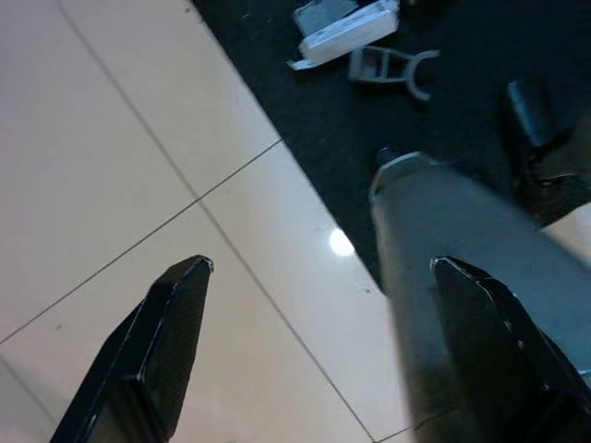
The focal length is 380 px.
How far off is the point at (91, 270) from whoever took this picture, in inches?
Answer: about 27.7 inches
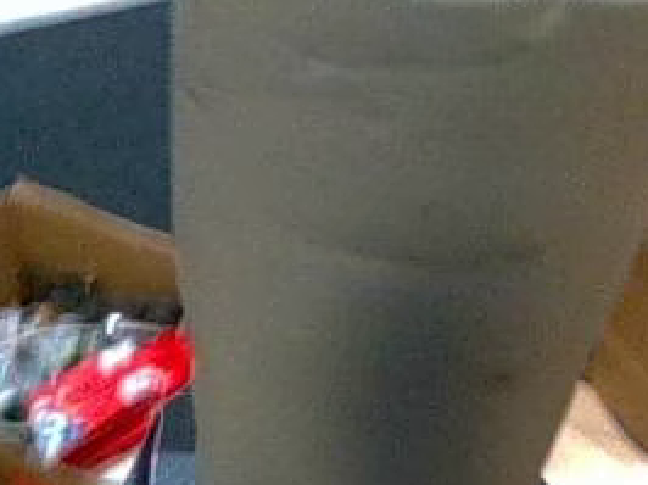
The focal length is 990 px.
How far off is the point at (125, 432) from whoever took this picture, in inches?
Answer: about 37.4 inches
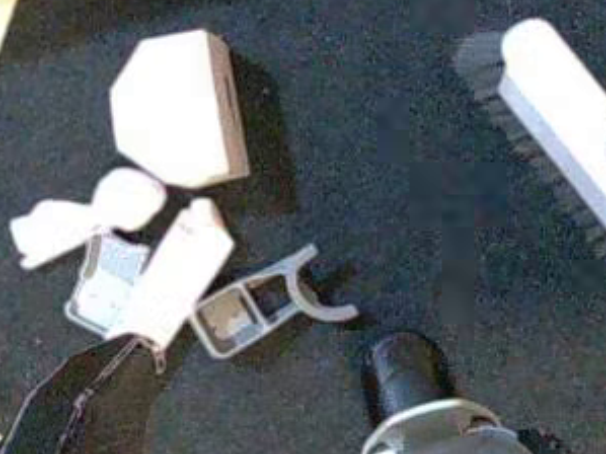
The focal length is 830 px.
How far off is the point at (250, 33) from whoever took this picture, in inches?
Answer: about 25.2 inches
